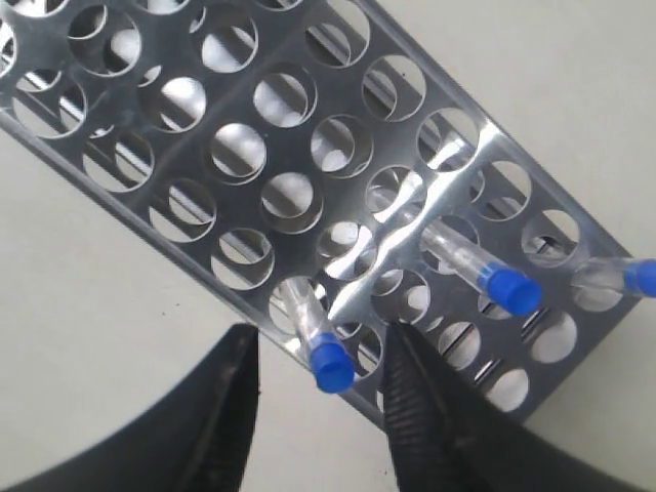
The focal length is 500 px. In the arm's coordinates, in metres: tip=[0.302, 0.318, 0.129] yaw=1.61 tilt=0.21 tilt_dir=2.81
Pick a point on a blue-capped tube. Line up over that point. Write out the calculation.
Blue-capped tube: at (625, 276)
Spot straight below the gripper: (312, 302)
Gap right in the picture ≈ 0.102 m
Gap up in the picture ≈ 0.010 m
Picture right, in the arm's axes = (cos(yaw), sin(yaw)) = (cos(1.61), sin(1.61)) = (-0.039, 0.999)
Picture up, in the arm's axes = (-sin(yaw), cos(yaw)) = (-0.999, -0.039)
Move = gap right × picture right + gap up × picture up = 0.102 × (-0.039, 0.999) + 0.010 × (-0.999, -0.039) = (-0.014, 0.102) m
Goal = tip + move = (0.302, 0.318) + (-0.014, 0.102) = (0.288, 0.420) m
Length of the move = √((-0.014)² + 0.102²) = 0.103 m
Already lined up (within 0.02 m)? 0.103 ≥ 0.02, so no
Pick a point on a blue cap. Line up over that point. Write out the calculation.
Blue cap: at (510, 289)
Spot straight below the gripper: (312, 302)
Gap right in the picture ≈ 0.056 m
Gap up in the picture ≈ 0.010 m
Picture right, in the arm's axes = (cos(yaw), sin(yaw)) = (cos(1.61), sin(1.61)) = (-0.039, 0.999)
Picture up, in the arm's axes = (-sin(yaw), cos(yaw)) = (-0.999, -0.039)
Move = gap right × picture right + gap up × picture up = 0.056 × (-0.039, 0.999) + 0.010 × (-0.999, -0.039) = (-0.012, 0.056) m
Goal = tip + move = (0.302, 0.318) + (-0.012, 0.056) = (0.290, 0.374) m
Length of the move = √((-0.012)² + 0.056²) = 0.057 m
Already lined up (within 0.02 m)? 0.057 ≥ 0.02, so no
